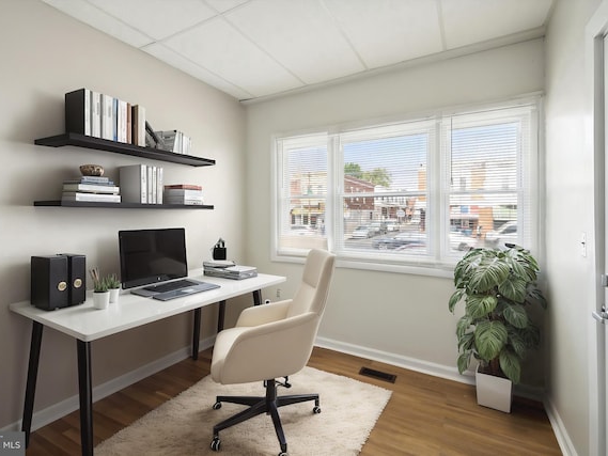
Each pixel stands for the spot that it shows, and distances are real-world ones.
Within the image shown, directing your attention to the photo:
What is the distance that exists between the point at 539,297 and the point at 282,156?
247cm

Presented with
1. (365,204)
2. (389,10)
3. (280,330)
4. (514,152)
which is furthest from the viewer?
(365,204)

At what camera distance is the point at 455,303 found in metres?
2.42

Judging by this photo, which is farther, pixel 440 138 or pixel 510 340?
pixel 440 138

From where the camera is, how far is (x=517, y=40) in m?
2.34

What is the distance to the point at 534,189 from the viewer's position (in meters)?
2.35

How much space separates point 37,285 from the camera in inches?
70.7

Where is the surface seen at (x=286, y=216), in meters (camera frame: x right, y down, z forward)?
(-0.18, -0.12, 3.47)

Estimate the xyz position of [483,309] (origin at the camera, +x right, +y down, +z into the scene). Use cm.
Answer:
(112, 51, 210)

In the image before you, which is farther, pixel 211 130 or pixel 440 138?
pixel 211 130

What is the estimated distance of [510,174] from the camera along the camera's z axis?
8.07 ft

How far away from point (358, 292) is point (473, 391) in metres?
1.12

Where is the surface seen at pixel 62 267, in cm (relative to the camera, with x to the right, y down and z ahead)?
(-135, 22, 180)

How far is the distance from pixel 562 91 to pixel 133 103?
279 centimetres

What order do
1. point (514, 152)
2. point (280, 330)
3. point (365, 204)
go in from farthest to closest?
point (365, 204) → point (514, 152) → point (280, 330)

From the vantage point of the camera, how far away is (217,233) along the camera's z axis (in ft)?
10.7

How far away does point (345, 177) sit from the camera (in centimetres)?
313

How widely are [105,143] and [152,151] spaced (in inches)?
12.8

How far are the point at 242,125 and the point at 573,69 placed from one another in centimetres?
277

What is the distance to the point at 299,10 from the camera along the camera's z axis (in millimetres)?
2014

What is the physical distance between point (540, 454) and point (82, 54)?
3.61 m

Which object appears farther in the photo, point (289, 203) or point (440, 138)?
point (289, 203)

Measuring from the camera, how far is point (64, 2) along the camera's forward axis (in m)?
1.93
